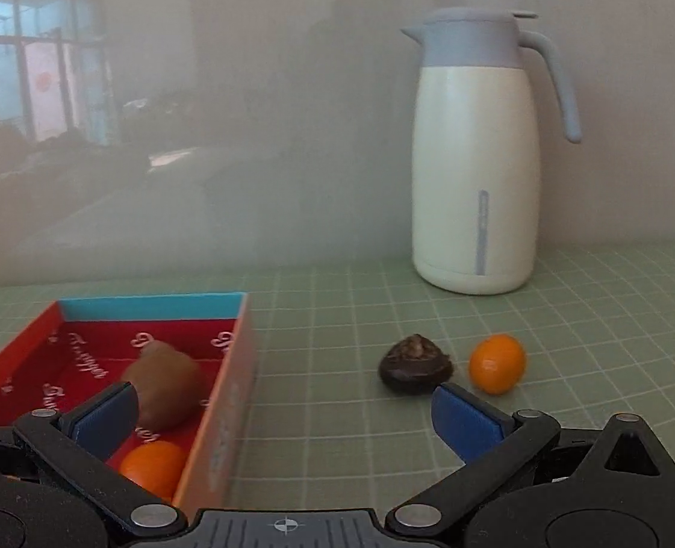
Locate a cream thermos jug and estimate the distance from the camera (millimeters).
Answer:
(475, 156), 363 millimeters

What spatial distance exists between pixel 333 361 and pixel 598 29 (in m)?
0.496

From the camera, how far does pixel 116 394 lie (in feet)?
0.361

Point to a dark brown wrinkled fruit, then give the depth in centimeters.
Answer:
[416,364], 28.0 centimeters

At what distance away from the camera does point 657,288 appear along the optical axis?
388mm

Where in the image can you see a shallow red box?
[241, 379]

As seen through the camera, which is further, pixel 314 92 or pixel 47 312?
pixel 314 92

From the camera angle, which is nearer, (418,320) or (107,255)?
(418,320)

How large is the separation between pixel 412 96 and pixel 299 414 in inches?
13.86

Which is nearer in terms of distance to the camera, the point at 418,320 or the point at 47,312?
the point at 47,312

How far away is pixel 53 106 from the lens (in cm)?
44.4

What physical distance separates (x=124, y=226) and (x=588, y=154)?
0.576 m

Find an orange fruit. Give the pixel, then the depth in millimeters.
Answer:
(152,468), 183 millimeters

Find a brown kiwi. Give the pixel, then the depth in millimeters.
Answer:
(164, 383), 248 millimeters

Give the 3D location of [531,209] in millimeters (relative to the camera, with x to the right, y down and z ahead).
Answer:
(182, -60, 389)

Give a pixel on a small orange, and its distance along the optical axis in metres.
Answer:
(497, 364), 0.262 metres

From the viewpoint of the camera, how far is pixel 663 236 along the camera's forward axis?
517 millimetres

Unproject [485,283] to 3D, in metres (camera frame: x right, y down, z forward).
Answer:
(0.136, 0.008, 0.397)

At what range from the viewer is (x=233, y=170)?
0.485 meters

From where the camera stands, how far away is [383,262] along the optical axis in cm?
49.3

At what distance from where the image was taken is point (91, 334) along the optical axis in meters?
0.322

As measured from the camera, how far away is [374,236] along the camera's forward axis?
51.7 centimetres

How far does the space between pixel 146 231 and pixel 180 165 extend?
0.094 metres
